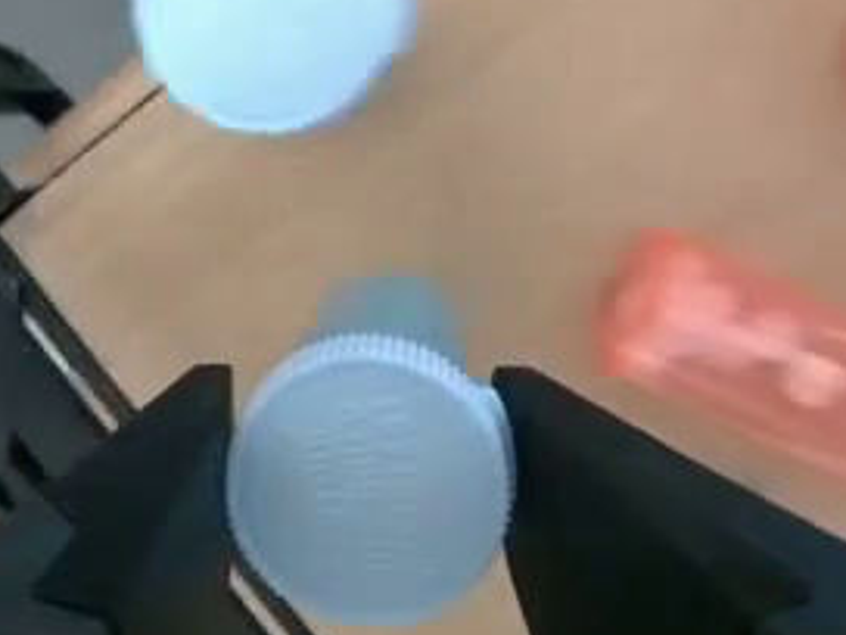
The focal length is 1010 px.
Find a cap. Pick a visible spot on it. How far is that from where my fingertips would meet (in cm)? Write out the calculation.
Where the fingertips would meet: at (369, 426), depth ≈ 11.0 cm
Cap: at (368, 468), depth ≈ 8.8 cm
Ahead = object depth - fingertip depth = 8.8 - 11.0 = -2.2 cm
Right of the fingertips ≈ -0.2 cm
Down from the fingertips ≈ 0.0 cm
Total distance = sqrt(ahead^2 + right^2 + down^2) = sqrt((-2.2)^2 + (-0.2)^2 + 0.0^2) = 2.2 cm
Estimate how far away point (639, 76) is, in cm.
15.0
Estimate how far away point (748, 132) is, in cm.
14.8
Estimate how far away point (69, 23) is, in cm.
116.0
